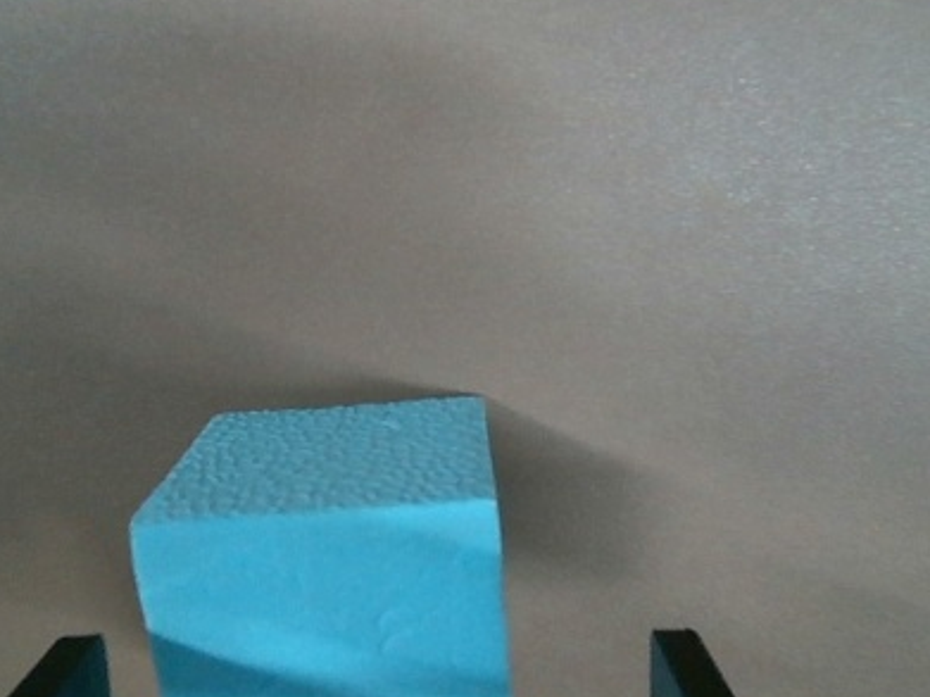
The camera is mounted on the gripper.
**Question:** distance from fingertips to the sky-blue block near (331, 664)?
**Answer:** The sky-blue block near (331, 664) sits 2.4 centimeters from the gripper's fingertips.

